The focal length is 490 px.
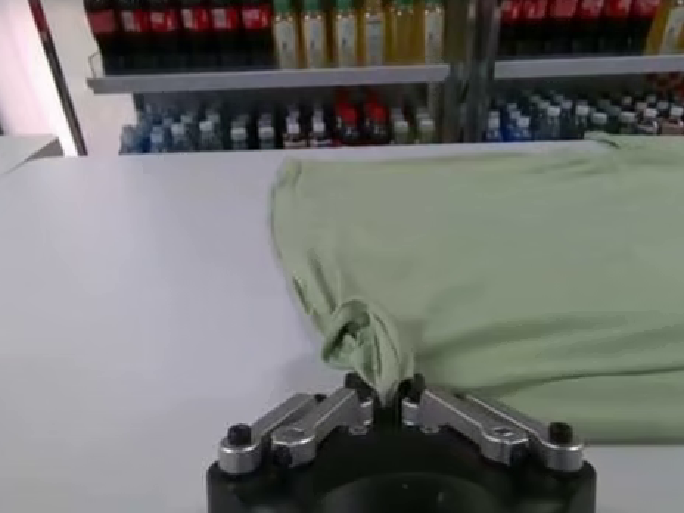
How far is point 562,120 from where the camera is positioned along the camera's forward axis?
1.29m

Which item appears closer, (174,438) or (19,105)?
(174,438)

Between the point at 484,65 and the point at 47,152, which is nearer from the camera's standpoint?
the point at 47,152

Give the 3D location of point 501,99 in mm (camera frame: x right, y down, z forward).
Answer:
(472, -461, 1409)

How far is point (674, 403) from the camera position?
242mm

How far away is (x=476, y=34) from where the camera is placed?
1082 millimetres

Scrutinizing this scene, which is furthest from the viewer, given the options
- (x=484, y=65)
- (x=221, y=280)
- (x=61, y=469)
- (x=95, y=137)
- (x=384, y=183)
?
(x=95, y=137)

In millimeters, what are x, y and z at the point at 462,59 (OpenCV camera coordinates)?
(286, -466, 1139)

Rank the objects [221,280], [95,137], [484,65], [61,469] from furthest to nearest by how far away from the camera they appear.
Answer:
[95,137]
[484,65]
[221,280]
[61,469]

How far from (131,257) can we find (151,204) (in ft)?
0.26

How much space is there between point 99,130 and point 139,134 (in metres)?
0.39

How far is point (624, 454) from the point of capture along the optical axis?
0.23 metres

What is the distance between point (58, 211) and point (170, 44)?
878mm

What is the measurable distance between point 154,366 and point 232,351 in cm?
3.9

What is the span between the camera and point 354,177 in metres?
0.43

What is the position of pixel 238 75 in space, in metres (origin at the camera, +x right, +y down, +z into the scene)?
(-0.240, -0.417, 1.130)

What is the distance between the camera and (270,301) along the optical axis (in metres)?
0.29

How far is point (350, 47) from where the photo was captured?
3.826ft

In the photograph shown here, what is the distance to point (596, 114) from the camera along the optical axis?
1.29m

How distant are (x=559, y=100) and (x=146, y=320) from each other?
4.463 ft

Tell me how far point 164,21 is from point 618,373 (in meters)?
1.16

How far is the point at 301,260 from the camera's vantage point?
32.0cm

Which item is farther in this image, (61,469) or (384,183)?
(384,183)
